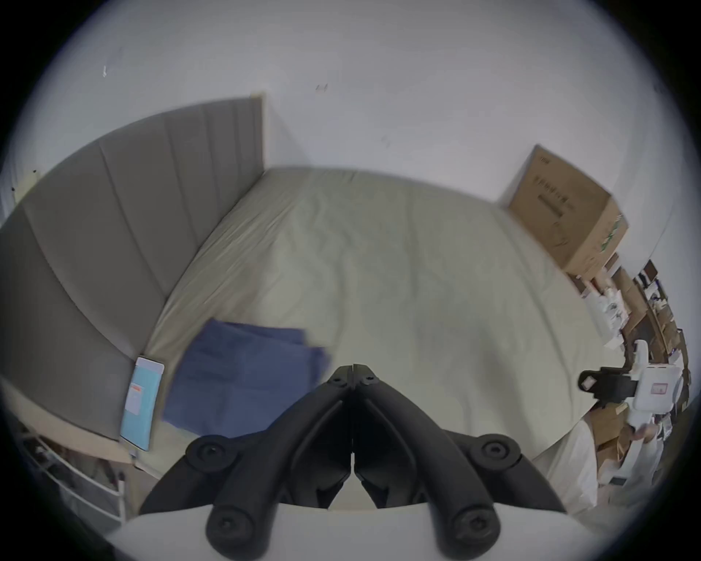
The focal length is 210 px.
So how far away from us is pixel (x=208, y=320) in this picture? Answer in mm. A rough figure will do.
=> 314 millimeters
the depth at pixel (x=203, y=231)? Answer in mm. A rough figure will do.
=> 453 millimeters
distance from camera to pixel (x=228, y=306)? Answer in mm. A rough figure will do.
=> 342 millimeters
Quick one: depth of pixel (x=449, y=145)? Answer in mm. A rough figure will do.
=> 837 millimeters
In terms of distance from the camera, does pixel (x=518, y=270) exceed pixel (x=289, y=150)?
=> No
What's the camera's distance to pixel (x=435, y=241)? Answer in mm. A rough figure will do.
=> 580 millimeters
